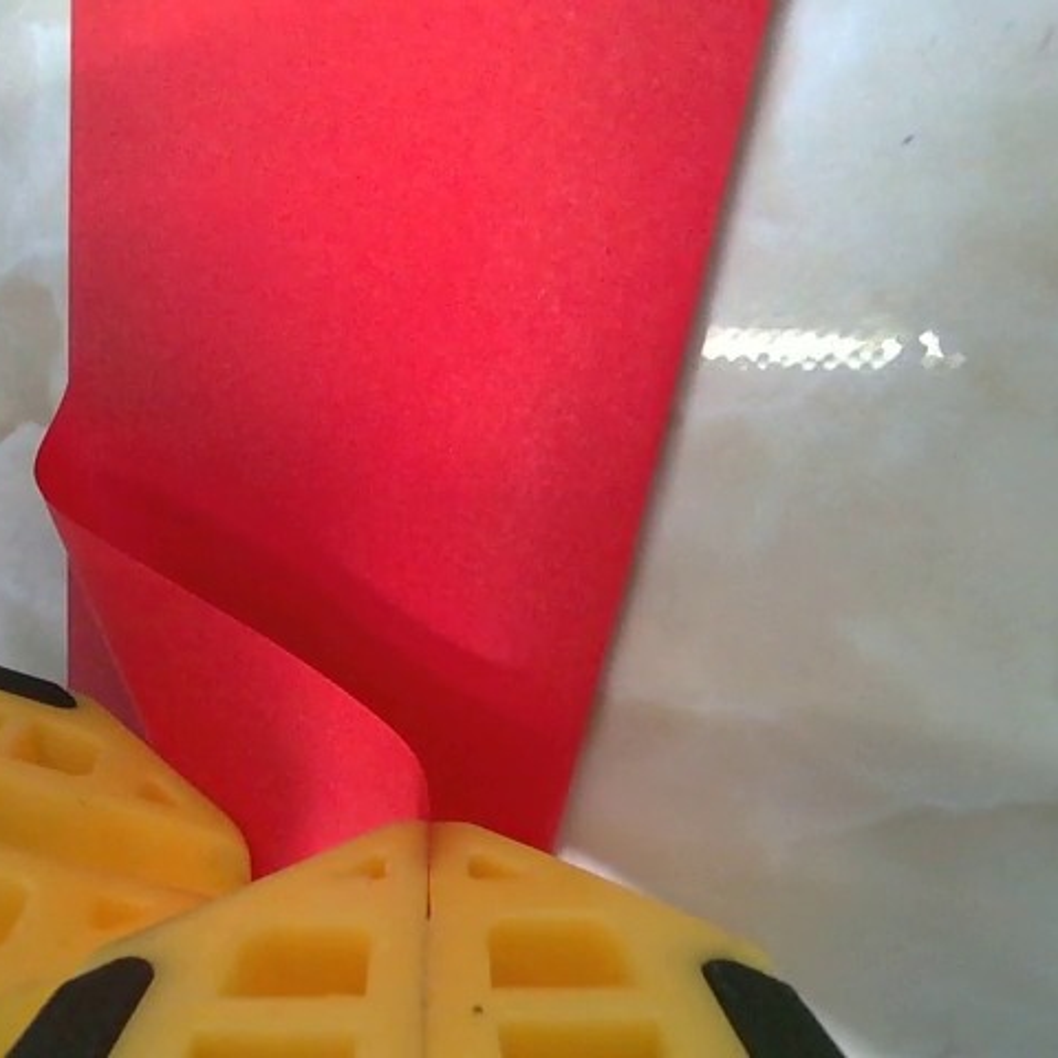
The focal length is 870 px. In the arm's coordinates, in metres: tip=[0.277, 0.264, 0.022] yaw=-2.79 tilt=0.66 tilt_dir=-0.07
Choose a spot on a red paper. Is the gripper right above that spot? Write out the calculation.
Red paper: pixel (391, 241)
Spot straight below the gripper: (486, 823)
Gap right in the picture ≈ -0.012 m
Gap up in the picture ≈ 0.066 m
Picture right, in the arm's axes = (cos(yaw), sin(yaw)) = (cos(-2.79), sin(-2.79)) = (-0.939, -0.344)
Picture up, in the arm's axes = (-sin(yaw), cos(yaw)) = (0.344, -0.939)
Move = gap right · picture right + gap up · picture up = -0.012 · (-0.939, -0.344) + 0.066 · (0.344, -0.939) = (0.034, -0.058) m
Target = tip + move = (0.277, 0.264) + (0.034, -0.058) = (0.311, 0.206) m
Length of the move = √(0.034² + (-0.058)²) = 0.067 m
Lined up (within 0.02 m)? 0.067 ≥ 0.02, so no
